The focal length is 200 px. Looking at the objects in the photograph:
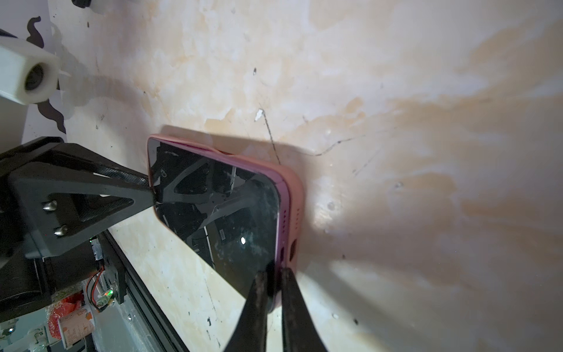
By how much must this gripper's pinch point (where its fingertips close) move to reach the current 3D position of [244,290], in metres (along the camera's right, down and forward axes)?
(-0.014, 0.011, 0.011)

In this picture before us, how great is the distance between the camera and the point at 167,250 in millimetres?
201

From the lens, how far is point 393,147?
7.1 centimetres

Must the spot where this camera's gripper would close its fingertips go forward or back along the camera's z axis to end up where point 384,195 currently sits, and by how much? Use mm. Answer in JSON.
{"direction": "back", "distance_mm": 20}

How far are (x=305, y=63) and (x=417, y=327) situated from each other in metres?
0.107

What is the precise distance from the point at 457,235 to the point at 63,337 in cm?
84.6

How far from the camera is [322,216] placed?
3.60 inches

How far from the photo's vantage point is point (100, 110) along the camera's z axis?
274 mm

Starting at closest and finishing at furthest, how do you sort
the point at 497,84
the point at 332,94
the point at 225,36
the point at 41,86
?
the point at 497,84
the point at 332,94
the point at 225,36
the point at 41,86

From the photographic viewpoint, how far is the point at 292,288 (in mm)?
77

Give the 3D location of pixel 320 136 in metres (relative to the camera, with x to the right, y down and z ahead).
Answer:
(0.021, -0.013, 0.086)

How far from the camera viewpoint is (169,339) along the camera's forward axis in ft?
0.759

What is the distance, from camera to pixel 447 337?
2.71 inches

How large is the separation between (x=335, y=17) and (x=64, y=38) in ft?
1.650

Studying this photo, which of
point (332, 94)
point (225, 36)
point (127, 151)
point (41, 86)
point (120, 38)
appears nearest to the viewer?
point (332, 94)

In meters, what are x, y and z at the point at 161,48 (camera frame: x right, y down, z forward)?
(-0.088, -0.087, 0.156)

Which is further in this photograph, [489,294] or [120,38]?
[120,38]

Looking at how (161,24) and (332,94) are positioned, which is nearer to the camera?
(332,94)

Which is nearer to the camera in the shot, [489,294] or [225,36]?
[489,294]

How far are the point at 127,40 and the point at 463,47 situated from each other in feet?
0.827

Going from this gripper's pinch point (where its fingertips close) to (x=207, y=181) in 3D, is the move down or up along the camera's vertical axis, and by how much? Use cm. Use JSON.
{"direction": "up", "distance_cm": 4.3}

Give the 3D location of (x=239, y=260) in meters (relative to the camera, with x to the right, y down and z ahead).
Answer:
(-0.018, 0.046, 0.104)

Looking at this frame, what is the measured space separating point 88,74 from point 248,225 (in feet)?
1.165

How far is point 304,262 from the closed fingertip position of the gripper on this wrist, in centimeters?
1.9

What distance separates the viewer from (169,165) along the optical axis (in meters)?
0.143

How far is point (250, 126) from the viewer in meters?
0.110

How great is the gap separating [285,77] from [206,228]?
0.093m
